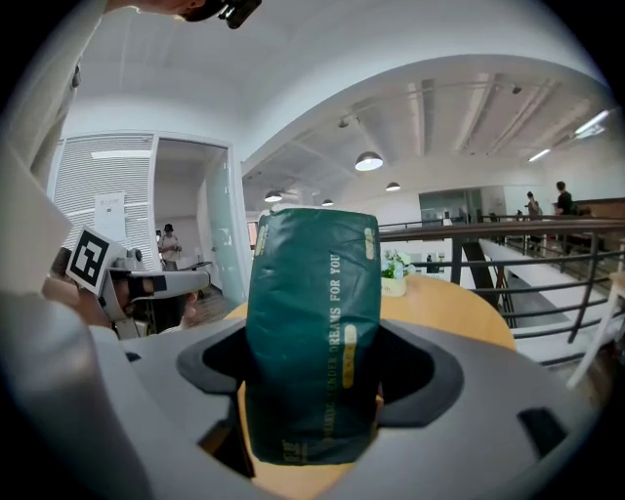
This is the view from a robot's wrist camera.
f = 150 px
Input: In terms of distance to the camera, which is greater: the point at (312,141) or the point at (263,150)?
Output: point at (312,141)
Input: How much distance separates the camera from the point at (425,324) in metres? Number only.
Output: 0.31
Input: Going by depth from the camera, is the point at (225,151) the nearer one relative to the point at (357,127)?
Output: yes
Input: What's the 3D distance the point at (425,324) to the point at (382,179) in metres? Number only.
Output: 5.78
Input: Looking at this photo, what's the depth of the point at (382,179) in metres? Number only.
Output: 4.85
